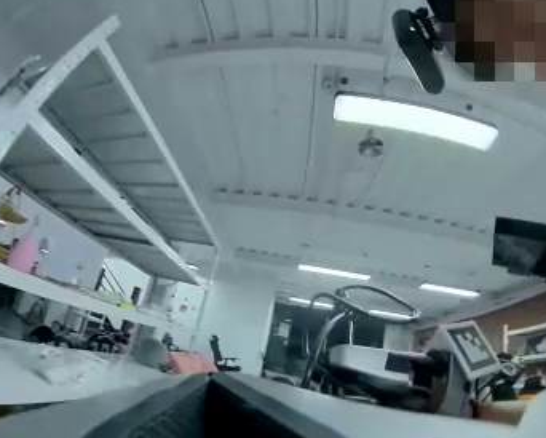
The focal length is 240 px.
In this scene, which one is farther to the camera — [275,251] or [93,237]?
[275,251]

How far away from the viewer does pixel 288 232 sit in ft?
13.121

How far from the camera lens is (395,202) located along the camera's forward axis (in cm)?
288.9

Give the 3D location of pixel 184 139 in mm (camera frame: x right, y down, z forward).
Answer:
(-907, -873, 2397)

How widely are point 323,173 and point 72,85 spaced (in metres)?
2.395

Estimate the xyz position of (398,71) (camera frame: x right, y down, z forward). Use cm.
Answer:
(82.5, -92.9, 140.9)

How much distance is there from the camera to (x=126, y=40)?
130.9 cm

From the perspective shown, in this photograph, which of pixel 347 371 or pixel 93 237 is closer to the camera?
pixel 347 371

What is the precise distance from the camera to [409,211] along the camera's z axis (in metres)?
2.980

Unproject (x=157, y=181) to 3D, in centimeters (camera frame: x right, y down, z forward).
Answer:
(-72.3, -25.9, 139.9)

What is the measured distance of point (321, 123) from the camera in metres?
2.139

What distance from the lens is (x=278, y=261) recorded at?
4.809m

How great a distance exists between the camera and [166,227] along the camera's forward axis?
204.0cm

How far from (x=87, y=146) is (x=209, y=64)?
1.012 meters

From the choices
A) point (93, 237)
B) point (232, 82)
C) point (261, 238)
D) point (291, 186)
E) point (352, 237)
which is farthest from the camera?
point (261, 238)

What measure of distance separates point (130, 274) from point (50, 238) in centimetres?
188.8

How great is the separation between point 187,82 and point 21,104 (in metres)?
1.708

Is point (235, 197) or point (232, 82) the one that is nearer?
point (232, 82)

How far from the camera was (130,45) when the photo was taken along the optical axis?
1.346 meters

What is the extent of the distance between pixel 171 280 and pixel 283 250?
280.8 cm

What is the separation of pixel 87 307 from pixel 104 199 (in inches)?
16.94

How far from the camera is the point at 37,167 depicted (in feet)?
2.107

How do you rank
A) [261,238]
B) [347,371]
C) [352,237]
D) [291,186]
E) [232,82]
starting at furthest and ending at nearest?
1. [261,238]
2. [352,237]
3. [291,186]
4. [232,82]
5. [347,371]
